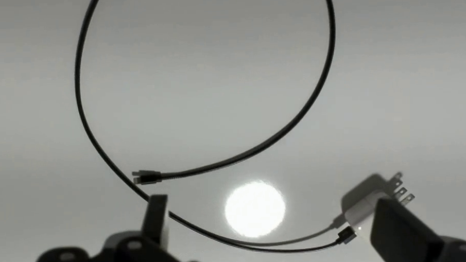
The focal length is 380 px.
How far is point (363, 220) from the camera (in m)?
0.36
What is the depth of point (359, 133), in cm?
35.3
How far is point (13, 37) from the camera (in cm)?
29.9
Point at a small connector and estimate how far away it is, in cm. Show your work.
Pixel: (148, 177)
Opposite edges: (134, 177), (162, 177)
Size in pixels = 162 − 134 = 28 px
True size ≈ 2.6 cm
Distance from the camera = focal length × true size ÷ size in pixels = 380 × 2.6 ÷ 28 = 35.3 cm
